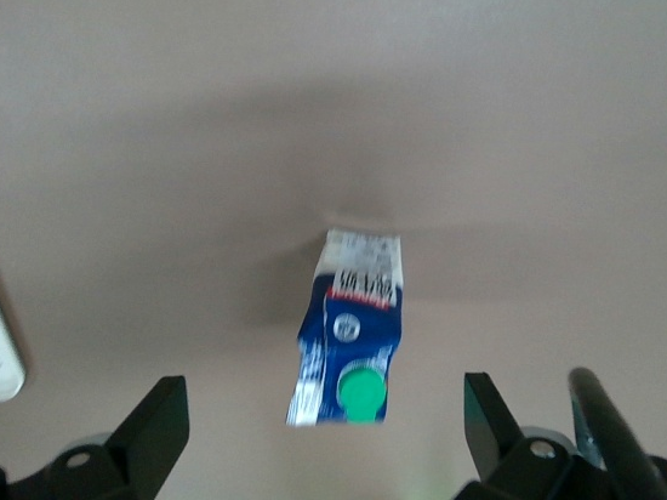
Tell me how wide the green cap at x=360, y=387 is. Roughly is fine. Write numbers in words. Three centimetres.
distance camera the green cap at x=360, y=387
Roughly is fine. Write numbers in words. Thirty centimetres.
